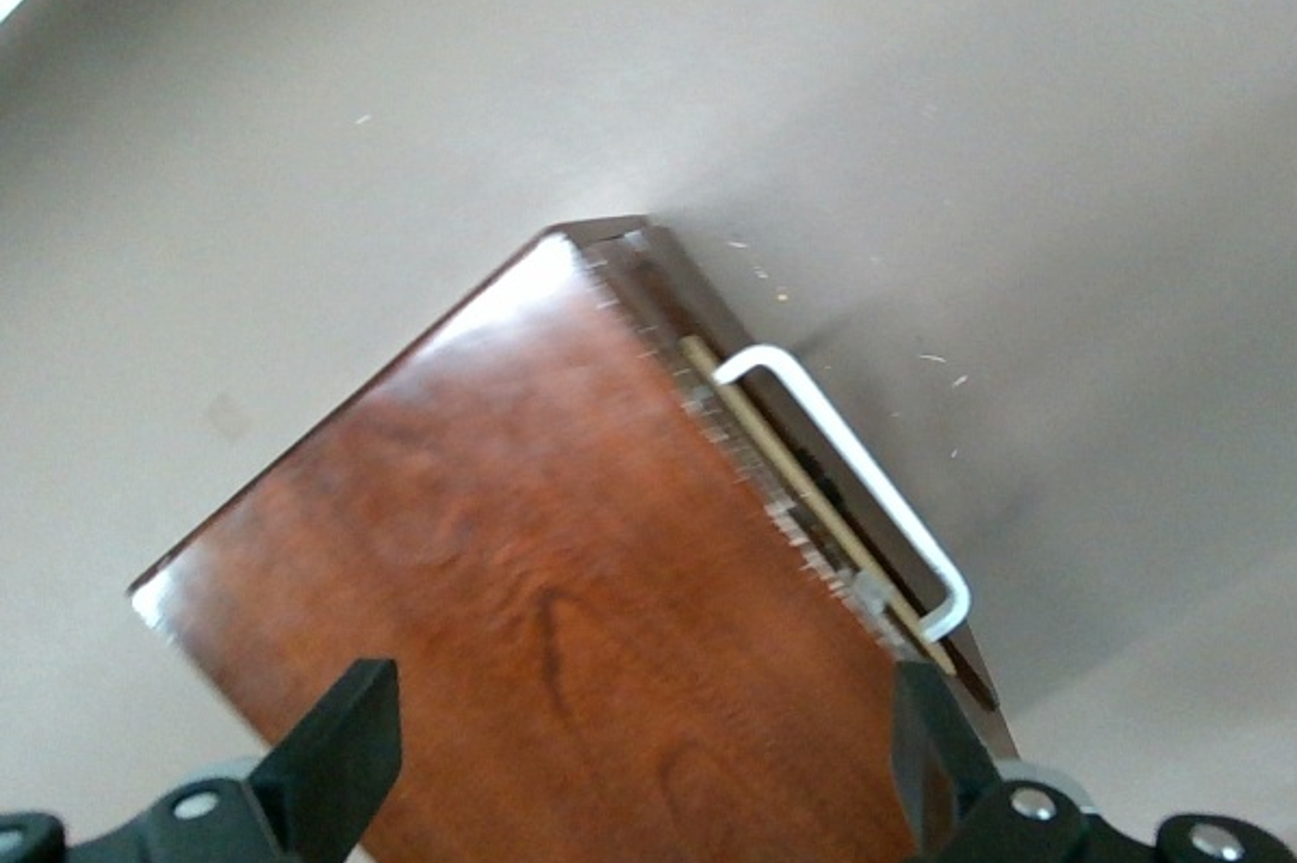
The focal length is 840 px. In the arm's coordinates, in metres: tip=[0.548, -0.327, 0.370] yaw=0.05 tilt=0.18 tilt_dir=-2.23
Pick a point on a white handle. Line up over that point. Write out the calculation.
White handle: pixel (768, 356)
Spot straight below the gripper: (729, 411)
Error right in the image: about 0.015 m
Error up in the image: about 0.017 m
Image right, in the arm's axes = (cos(yaw), sin(yaw)) = (cos(0.05), sin(0.05)) = (0.999, 0.050)
Image up, in the arm's axes = (-sin(yaw), cos(yaw)) = (-0.050, 0.999)
Move = error right * image right + error up * image up = 0.015 * (0.999, 0.050) + 0.017 * (-0.050, 0.999) = (0.014, 0.018) m
Goal = tip + move = (0.548, -0.327) + (0.014, 0.018) = (0.562, -0.309) m
Length of the move = sqrt(0.014^2 + 0.018^2) = 0.023 m
Lined up already (within 0.02 m)? 0.023 >= 0.02, so no
